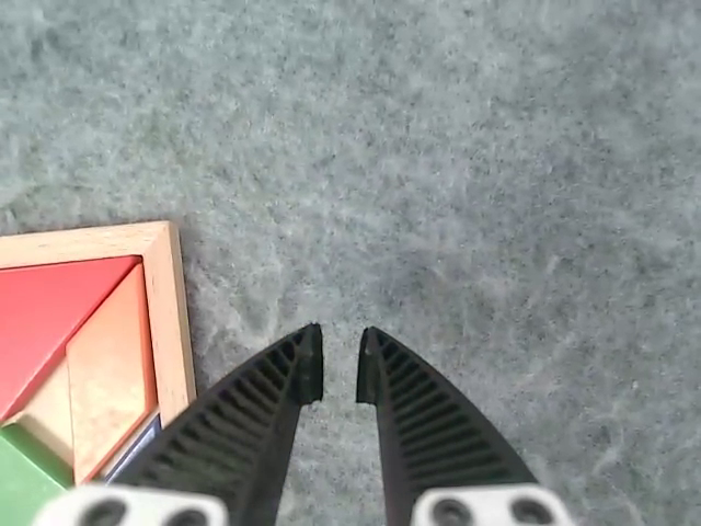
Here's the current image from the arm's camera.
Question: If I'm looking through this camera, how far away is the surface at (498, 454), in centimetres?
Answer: Somewhere near 9 centimetres.

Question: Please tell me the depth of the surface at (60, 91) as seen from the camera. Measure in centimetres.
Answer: The camera is 17 centimetres from the surface at (60, 91).

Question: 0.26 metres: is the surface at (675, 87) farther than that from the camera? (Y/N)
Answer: N.

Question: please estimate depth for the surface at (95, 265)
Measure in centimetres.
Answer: That's 16 centimetres.

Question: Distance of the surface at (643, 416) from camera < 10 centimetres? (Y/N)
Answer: N.

